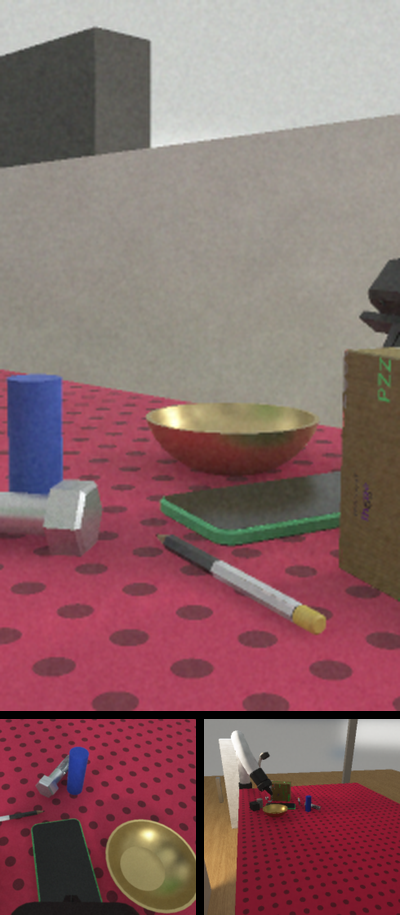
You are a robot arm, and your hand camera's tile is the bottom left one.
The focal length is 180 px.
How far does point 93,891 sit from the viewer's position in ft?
0.719

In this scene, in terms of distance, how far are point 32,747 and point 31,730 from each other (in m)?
0.059

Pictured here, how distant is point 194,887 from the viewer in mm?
226

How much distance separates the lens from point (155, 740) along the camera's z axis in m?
0.440

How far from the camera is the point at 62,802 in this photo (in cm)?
29.2

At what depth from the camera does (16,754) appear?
0.335 metres

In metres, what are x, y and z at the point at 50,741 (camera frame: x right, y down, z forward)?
(-0.103, -0.164, 0.374)

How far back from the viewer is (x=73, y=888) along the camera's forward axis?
216 millimetres

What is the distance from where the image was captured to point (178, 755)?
0.422 m

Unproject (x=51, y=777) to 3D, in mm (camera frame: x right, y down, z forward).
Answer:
(-77, -65, 284)

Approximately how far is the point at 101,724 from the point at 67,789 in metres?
0.232

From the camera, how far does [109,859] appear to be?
0.756ft

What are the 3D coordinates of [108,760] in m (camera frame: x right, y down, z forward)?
(0.020, -0.117, 0.373)

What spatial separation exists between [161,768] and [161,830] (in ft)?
0.572

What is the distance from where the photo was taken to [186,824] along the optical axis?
0.318m
